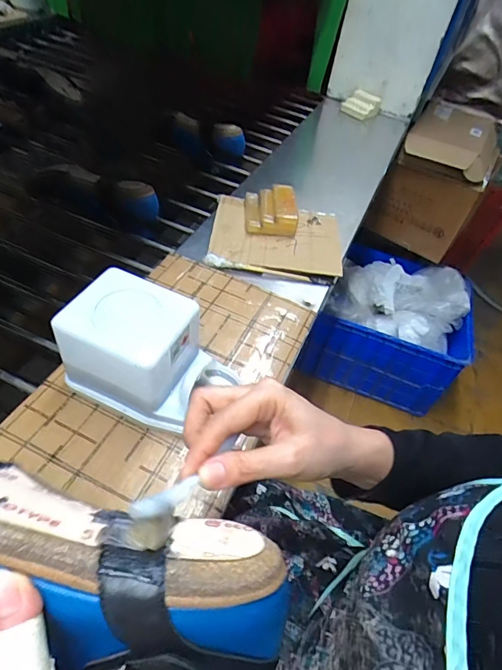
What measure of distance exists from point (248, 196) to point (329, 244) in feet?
0.55

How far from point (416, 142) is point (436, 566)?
3.955 ft

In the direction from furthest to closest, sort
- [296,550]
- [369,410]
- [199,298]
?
1. [369,410]
2. [199,298]
3. [296,550]

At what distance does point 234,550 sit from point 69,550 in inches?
2.93

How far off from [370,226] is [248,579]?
4.762 feet

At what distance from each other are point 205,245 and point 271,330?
19.9 centimetres

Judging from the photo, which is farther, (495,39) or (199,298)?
(495,39)

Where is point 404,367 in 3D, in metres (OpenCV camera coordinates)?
(0.496, 0.105, 1.348)

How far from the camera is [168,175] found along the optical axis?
1.03 m

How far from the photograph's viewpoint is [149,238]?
0.72 meters

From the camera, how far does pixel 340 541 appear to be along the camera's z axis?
44.6cm

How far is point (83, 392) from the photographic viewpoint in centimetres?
43.9

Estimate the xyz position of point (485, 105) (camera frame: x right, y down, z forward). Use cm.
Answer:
(104.8, -102.0, 185.4)

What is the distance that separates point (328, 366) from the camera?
57.54 inches

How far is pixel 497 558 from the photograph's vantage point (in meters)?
0.18

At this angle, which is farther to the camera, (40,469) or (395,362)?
(395,362)

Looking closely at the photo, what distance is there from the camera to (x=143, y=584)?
0.18 m

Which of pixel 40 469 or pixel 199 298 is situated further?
pixel 199 298

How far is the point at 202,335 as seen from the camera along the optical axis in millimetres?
521

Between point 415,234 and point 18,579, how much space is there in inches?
57.88

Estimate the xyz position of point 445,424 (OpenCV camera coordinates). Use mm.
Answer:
(685, 314, 1469)

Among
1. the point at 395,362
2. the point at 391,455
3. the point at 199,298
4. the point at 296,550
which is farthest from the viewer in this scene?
the point at 395,362

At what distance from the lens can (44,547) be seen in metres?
0.18
